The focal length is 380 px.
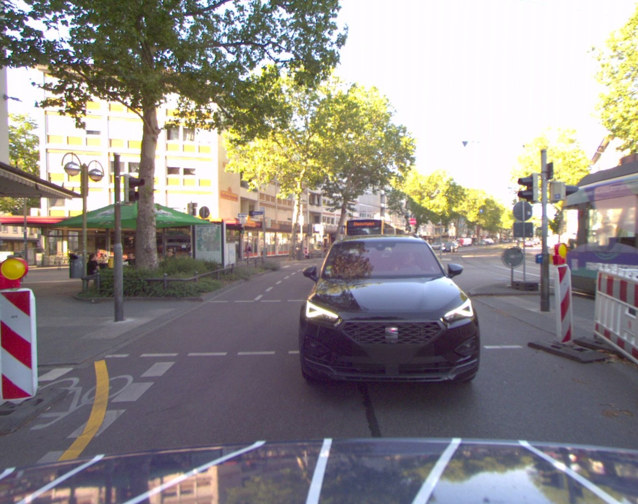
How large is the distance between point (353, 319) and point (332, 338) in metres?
0.29

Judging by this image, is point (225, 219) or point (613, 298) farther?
point (225, 219)

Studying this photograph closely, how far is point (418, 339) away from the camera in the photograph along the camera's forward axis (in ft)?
10.8

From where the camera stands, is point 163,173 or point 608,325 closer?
point 608,325

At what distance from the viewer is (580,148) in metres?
53.6

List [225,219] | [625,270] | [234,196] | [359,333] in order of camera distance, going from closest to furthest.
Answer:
[359,333]
[625,270]
[225,219]
[234,196]

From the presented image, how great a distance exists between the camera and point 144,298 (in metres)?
10.4

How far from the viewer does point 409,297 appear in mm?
4152

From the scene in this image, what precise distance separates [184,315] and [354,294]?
5901mm

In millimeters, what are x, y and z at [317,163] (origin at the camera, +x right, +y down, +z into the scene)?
(-61, -6804, 29369)

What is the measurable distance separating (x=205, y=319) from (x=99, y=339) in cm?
210

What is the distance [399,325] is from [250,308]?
685cm

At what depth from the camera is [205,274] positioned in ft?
41.2

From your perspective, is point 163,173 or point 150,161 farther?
point 163,173

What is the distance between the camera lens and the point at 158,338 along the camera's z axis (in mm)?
6982

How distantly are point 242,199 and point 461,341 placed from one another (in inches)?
1504

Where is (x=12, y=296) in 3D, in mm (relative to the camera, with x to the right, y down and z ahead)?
(-9656, 1398, 12274)

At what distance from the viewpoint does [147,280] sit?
10714mm

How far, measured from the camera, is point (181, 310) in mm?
9701

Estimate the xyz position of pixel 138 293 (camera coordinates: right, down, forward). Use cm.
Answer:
(-482, 110, 1031)

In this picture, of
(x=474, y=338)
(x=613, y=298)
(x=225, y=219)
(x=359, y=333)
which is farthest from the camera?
(x=225, y=219)

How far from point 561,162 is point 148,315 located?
2232 inches

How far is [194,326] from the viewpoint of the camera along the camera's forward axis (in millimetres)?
7851
